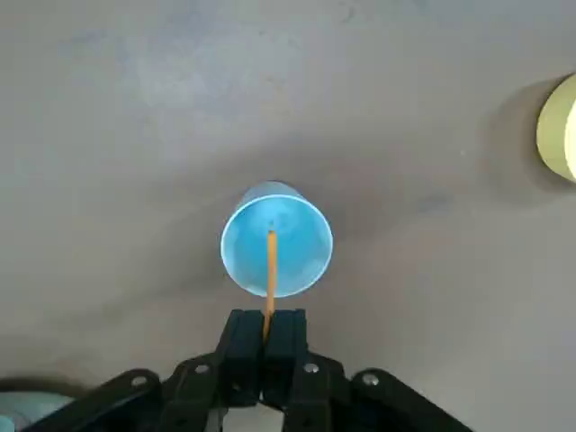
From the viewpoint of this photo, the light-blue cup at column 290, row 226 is 12.1 inches away.
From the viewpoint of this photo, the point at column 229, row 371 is 4.3 inches away.
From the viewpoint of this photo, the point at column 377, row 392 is 3.7 inches away.
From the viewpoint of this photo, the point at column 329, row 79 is 11.3 inches away.
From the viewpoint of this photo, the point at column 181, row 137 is 11.2 inches away.
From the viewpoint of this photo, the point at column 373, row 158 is 12.2 inches away.
